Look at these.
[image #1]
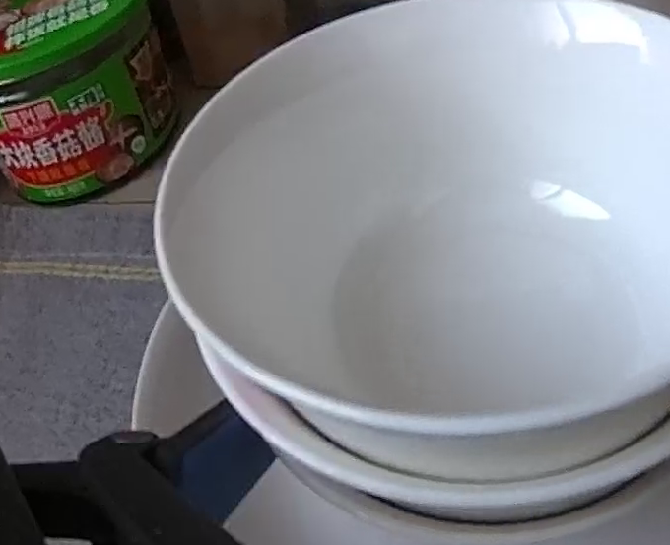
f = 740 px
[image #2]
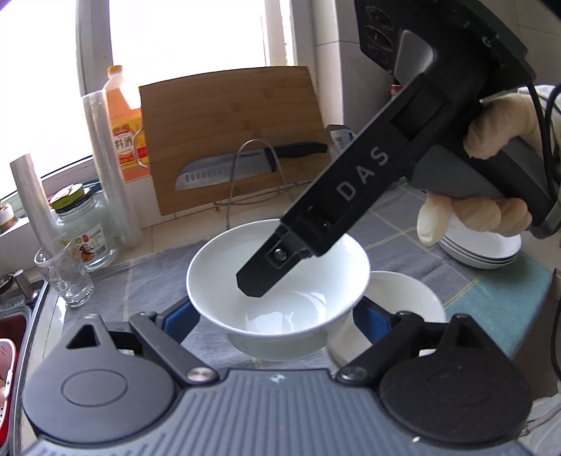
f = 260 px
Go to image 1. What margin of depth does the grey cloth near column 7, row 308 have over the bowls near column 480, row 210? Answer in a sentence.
With the bowls near column 480, row 210 set to zero depth, the grey cloth near column 7, row 308 sits at 116 millimetres.
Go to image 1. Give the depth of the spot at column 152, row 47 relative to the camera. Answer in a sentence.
The range from the camera to the spot at column 152, row 47 is 303 millimetres.
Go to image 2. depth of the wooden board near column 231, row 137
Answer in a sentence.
In camera coordinates, the wooden board near column 231, row 137 has a depth of 443 millimetres.
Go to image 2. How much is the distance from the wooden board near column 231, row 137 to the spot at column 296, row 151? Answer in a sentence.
Taking depth into account, the wooden board near column 231, row 137 and the spot at column 296, row 151 are 122 millimetres apart.
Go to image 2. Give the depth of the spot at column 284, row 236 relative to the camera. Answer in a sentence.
From the lens, the spot at column 284, row 236 is about 102 millimetres away.
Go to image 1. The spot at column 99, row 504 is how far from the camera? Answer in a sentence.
The z-distance from the camera to the spot at column 99, row 504 is 91 millimetres.
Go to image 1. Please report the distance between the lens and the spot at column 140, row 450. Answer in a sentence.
The distance between the lens and the spot at column 140, row 450 is 106 millimetres.
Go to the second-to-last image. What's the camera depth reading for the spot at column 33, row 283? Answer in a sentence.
The spot at column 33, row 283 lies at roughly 277 millimetres from the camera.
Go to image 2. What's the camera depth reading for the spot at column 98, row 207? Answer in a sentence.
The camera sees the spot at column 98, row 207 at a depth of 384 millimetres.
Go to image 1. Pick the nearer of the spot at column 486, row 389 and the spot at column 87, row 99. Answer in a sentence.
Of the spot at column 486, row 389 and the spot at column 87, row 99, the shallower in depth is the spot at column 486, row 389.
